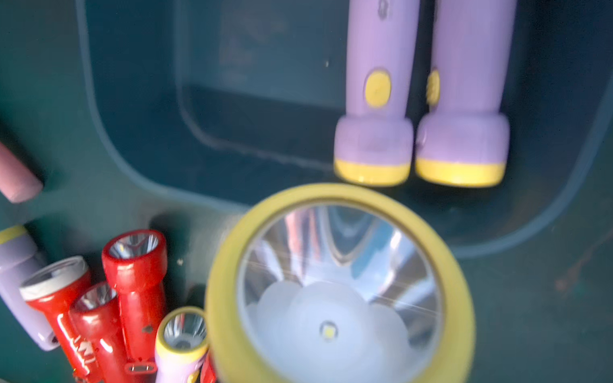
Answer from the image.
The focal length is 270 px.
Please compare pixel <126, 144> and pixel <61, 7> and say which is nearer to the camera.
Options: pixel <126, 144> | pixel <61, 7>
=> pixel <126, 144>
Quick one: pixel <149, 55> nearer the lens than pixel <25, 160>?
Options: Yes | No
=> Yes
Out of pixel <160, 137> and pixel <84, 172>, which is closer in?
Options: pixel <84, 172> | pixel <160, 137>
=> pixel <160, 137>
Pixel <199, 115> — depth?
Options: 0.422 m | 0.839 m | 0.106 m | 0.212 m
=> 0.212 m
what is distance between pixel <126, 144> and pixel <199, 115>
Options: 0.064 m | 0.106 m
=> 0.064 m
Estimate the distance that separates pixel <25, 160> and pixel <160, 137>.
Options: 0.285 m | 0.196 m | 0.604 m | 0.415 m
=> 0.196 m
